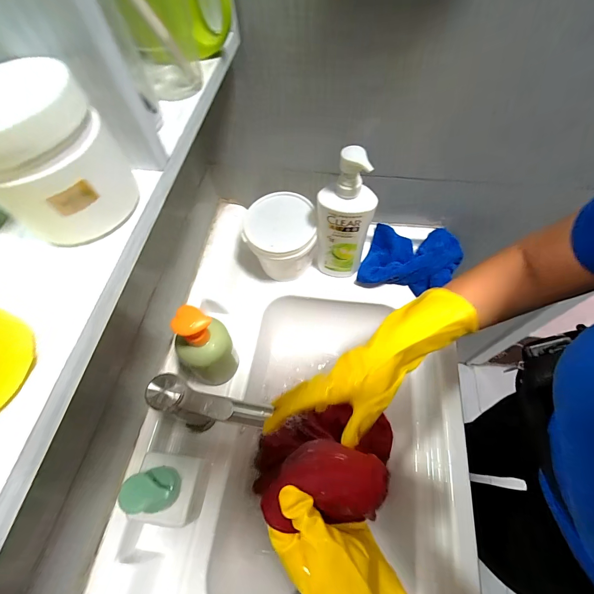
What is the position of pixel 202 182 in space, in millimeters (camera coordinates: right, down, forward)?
(-178, -216, 579)

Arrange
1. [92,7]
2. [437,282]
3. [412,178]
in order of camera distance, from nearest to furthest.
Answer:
[92,7]
[412,178]
[437,282]

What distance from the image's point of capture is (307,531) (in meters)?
0.239

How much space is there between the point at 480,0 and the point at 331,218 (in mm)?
282

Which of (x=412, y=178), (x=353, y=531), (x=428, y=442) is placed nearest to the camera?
(x=353, y=531)

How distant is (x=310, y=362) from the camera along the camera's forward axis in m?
0.627

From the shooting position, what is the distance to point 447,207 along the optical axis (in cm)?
56.4

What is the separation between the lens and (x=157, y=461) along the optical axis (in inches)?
15.53

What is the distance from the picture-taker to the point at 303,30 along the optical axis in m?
0.373

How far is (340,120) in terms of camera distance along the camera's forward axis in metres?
0.476

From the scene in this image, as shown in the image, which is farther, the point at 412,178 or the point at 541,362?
the point at 412,178

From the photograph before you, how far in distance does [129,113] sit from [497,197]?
0.559m

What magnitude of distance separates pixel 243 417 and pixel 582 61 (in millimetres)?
572

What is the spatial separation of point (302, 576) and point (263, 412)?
16.7cm

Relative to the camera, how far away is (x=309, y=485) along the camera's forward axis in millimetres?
261

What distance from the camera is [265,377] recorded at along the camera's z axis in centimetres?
60.5

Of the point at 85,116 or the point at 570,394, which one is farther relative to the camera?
the point at 570,394

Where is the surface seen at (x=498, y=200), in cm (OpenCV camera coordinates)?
(34.8, -16.7, 53.0)

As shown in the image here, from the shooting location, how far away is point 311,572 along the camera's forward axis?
0.237 metres

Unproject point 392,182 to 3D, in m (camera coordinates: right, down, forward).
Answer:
(0.168, -0.202, 0.541)

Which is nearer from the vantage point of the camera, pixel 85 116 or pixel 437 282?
pixel 85 116

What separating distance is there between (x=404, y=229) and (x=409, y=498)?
470mm

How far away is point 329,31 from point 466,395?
1230 mm
